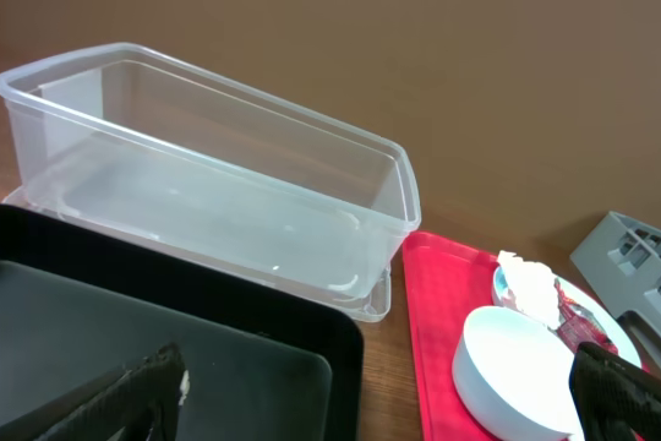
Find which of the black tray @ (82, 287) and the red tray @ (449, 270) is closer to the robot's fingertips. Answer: the black tray
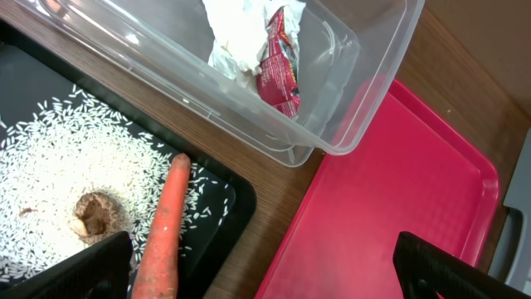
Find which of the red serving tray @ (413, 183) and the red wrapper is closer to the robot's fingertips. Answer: the red wrapper
